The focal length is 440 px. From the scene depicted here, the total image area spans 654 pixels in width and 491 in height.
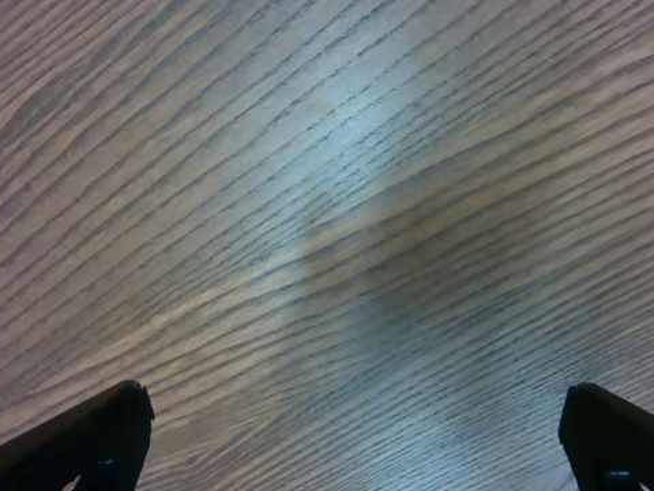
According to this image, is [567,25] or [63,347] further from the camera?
[63,347]

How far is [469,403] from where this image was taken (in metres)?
0.209

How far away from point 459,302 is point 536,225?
1.89 inches

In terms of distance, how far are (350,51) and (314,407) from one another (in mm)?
168

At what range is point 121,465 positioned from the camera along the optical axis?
3.42 inches

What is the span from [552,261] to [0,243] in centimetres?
26.8

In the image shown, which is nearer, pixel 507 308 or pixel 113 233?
pixel 507 308

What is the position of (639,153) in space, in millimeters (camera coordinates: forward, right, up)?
(178, 133, 39)

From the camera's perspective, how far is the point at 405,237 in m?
0.200

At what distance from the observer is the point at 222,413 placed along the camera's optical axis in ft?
0.755

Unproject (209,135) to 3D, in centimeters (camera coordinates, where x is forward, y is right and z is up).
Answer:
(20.6, -5.4, 5.0)

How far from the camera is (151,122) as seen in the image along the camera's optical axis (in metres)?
0.209

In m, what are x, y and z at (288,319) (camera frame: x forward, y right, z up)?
(0.216, -0.018, -0.036)

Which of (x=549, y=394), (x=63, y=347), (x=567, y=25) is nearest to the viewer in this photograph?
(x=567, y=25)

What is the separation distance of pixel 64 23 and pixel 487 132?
19.7cm

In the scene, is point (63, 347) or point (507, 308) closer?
point (507, 308)

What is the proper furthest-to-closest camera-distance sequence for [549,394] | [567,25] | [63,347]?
1. [63,347]
2. [549,394]
3. [567,25]

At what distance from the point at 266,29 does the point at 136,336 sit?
0.160m

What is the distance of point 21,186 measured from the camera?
225 millimetres

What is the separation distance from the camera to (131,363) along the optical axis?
233mm

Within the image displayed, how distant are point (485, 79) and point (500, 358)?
0.126 meters

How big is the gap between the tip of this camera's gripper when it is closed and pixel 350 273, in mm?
114

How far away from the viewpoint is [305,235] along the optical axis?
0.679ft

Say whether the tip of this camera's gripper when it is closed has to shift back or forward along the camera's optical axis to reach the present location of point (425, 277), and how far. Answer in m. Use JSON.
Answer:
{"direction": "forward", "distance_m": 0.107}

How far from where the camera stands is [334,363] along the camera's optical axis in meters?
0.216

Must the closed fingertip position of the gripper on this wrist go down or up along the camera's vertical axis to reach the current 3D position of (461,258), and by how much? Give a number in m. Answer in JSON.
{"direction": "up", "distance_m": 0.029}

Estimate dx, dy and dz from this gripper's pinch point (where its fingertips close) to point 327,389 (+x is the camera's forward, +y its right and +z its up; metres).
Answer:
(0.124, -0.005, -0.036)
